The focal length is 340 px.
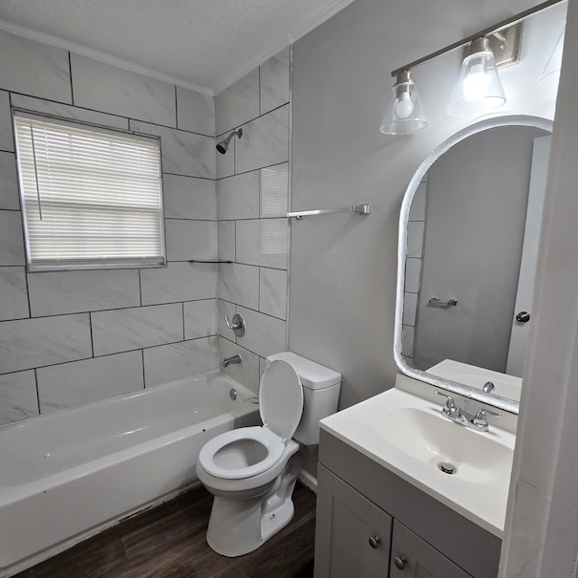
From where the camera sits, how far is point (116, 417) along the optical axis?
2376 mm

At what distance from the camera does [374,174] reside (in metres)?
1.51

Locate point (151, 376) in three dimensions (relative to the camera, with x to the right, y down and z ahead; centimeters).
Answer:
(-101, 65, 252)

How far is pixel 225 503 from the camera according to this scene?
1.62 m

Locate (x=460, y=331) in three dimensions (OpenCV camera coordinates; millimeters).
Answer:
(663, 166, 1310)

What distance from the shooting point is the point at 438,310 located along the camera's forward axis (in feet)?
4.51

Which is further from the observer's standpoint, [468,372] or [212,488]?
[212,488]

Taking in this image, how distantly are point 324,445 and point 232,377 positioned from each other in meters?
1.61

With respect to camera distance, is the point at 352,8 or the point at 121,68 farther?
the point at 121,68

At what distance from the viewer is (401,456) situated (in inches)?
40.1

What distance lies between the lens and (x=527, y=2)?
3.38 feet

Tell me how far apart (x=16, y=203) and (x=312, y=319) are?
1794 mm

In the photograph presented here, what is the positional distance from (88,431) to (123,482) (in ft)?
2.32

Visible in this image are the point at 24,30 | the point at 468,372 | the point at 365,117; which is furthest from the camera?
the point at 24,30

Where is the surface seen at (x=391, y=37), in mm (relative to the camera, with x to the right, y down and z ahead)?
(422, -1034, 1399)

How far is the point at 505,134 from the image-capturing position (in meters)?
1.12

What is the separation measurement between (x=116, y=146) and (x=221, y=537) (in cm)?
232

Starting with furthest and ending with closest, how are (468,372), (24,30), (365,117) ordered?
(24,30)
(365,117)
(468,372)

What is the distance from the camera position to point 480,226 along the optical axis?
1229mm

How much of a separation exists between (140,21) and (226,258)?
4.76 feet

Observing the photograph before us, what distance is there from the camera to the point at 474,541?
0.82 meters

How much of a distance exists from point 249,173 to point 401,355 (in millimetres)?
1521

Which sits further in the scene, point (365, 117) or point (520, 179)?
point (365, 117)
